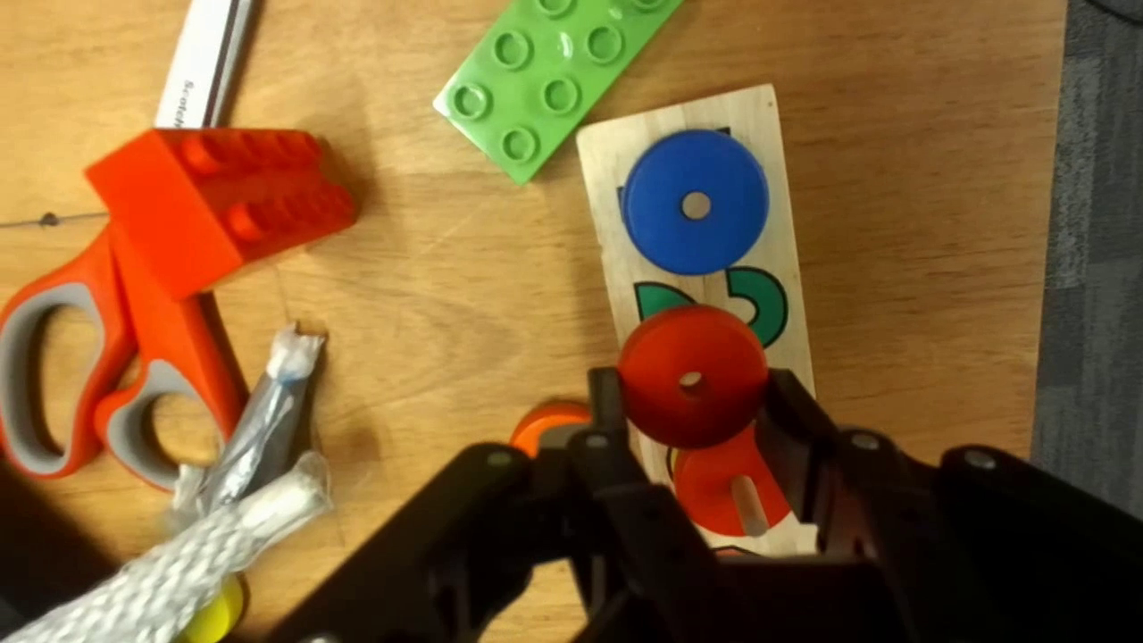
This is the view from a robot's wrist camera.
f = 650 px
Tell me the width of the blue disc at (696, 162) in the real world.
I'd estimate 3.7 cm.
